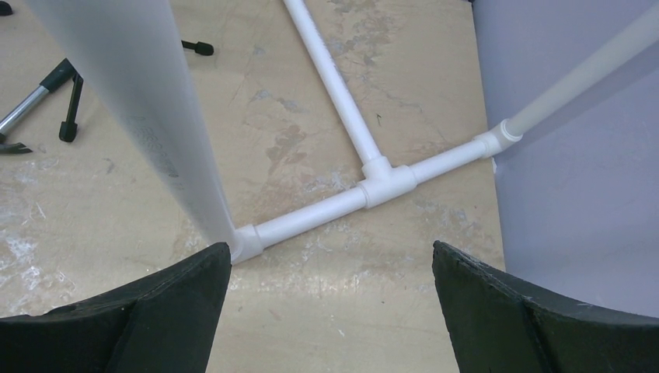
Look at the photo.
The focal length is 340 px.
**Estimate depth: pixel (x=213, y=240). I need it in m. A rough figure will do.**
0.24m.

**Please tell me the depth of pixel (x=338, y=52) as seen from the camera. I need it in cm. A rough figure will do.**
48cm.

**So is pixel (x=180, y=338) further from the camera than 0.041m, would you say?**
Yep.

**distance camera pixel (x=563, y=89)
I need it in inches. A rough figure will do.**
14in.

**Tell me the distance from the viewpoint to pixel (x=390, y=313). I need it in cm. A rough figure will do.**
38cm.

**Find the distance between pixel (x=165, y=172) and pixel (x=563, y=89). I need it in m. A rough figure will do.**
0.39m.

